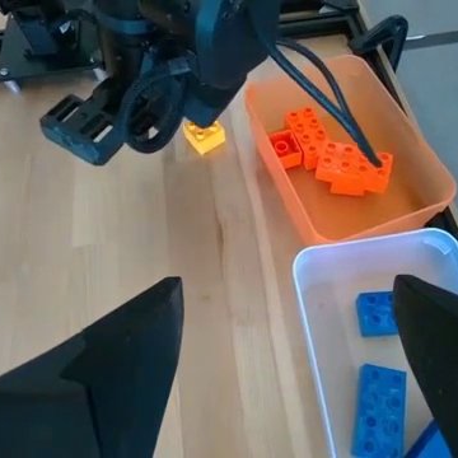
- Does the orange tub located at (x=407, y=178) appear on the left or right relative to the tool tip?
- Right
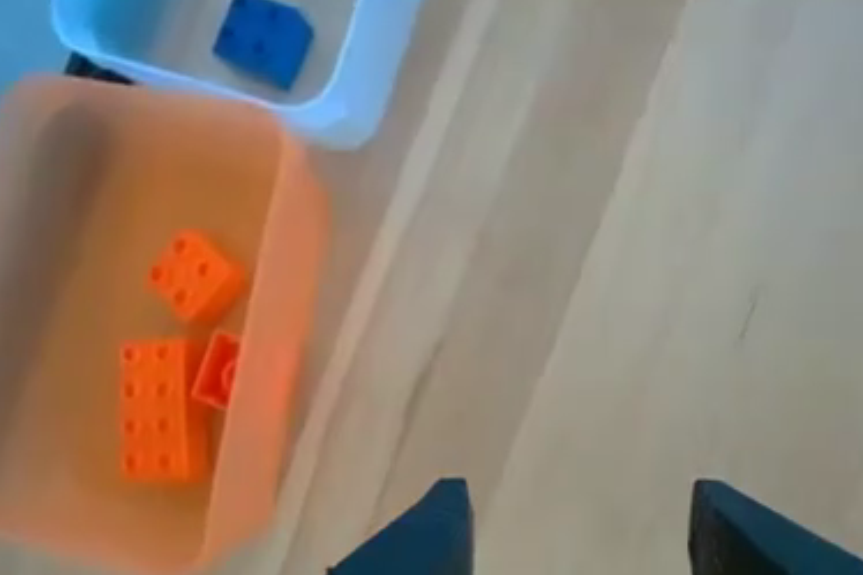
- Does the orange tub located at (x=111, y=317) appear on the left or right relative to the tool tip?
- Left
